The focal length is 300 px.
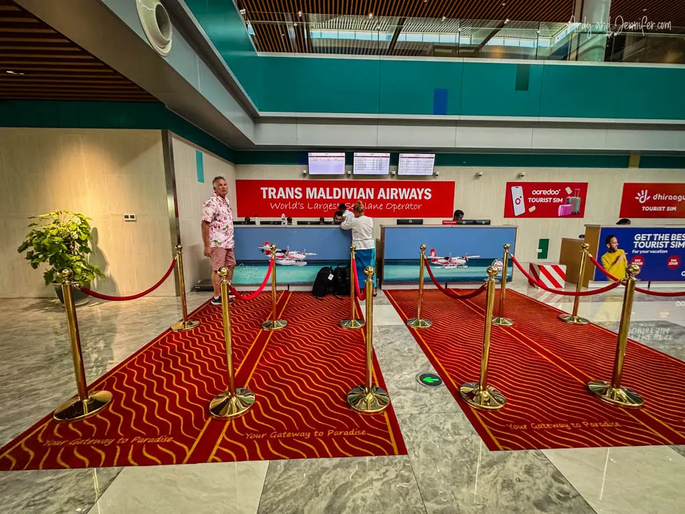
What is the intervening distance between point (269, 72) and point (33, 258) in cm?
517

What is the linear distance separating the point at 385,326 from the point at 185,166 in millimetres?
4099

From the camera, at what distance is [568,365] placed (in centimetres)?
285

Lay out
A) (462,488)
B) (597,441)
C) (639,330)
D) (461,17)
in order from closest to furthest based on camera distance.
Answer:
(462,488), (597,441), (639,330), (461,17)

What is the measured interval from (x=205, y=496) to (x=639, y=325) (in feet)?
16.6

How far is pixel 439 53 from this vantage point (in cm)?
645

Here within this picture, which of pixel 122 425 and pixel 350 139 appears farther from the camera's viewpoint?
pixel 350 139

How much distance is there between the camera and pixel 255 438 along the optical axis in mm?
1919

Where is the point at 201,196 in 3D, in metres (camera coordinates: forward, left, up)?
(5.61, 2.60, 1.12)

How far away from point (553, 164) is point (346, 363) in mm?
7756

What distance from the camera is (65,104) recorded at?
14.9 ft

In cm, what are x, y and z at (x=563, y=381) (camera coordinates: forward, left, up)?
(259, -189, -106)

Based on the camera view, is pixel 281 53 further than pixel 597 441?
Yes

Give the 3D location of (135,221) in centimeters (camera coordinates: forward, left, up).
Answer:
(476, 325, 56)

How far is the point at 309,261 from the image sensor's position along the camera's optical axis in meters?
5.37

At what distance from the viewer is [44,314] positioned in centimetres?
423

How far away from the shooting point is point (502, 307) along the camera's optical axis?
3924 millimetres

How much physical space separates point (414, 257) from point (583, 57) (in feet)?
19.4

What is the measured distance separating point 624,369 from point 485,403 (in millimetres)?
1640

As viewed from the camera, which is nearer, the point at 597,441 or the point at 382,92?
the point at 597,441

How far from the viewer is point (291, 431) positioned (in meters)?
1.98

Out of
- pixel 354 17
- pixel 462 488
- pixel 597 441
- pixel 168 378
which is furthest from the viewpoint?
pixel 354 17

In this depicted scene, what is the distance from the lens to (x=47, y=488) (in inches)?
61.9
